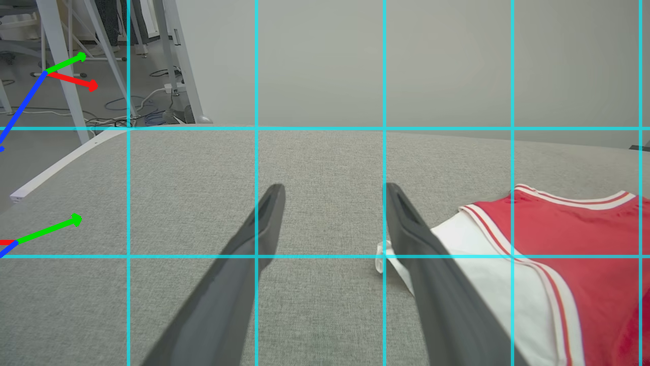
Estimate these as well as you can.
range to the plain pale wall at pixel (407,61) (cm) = 54.1
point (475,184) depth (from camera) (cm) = 28.4
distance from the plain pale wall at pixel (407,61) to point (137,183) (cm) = 54.1
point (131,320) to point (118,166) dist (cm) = 22.0
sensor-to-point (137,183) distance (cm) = 27.1
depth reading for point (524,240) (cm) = 21.5
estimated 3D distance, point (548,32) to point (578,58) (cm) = 9.9
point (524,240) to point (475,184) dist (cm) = 8.4
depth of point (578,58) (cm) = 49.6
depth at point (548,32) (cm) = 47.6
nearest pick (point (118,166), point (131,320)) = point (131,320)
